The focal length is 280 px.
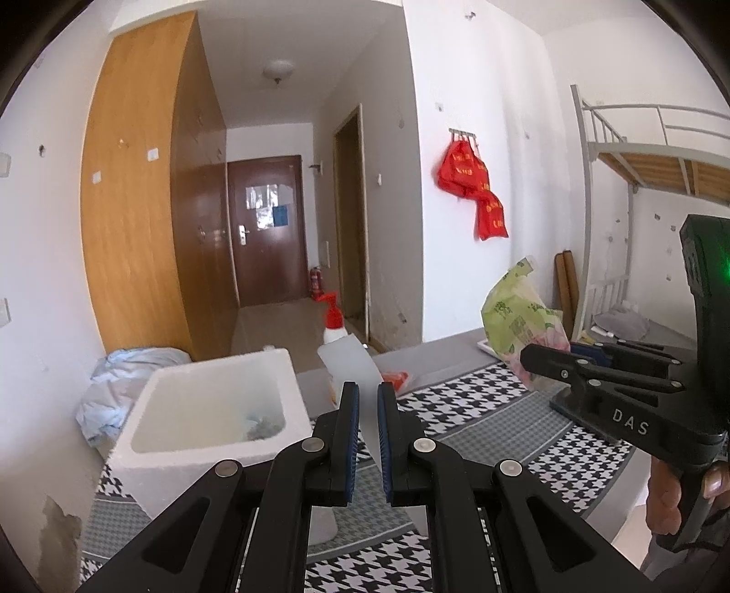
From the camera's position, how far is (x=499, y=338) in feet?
0.59

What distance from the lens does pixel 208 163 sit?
6.156ft

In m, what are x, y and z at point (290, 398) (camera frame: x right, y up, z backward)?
(-0.066, -0.070, -0.232)

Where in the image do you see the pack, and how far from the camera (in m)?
(520, 319), 0.171 m

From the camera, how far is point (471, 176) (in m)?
1.27

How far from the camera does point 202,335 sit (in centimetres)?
147.0

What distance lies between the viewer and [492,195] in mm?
1423

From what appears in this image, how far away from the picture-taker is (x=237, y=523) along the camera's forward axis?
0.05 metres

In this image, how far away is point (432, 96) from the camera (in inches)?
46.65

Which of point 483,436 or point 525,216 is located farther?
point 525,216

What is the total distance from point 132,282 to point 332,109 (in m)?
2.60

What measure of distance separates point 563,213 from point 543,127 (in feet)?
2.48

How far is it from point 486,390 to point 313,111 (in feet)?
12.28

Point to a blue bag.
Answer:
[123, 383]

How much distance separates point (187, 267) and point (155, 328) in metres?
0.39

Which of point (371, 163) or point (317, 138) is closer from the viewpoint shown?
point (371, 163)

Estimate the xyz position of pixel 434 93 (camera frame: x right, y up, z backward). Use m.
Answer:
(0.381, 1.265, -1.181)

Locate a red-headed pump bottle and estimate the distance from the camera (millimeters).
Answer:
[333,319], 417 millimeters

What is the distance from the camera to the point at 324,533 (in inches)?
8.62

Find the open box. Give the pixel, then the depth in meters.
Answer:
[205,411], 0.291 meters

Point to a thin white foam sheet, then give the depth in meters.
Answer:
[351,361], 0.136 meters

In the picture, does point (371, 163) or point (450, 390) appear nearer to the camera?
point (450, 390)
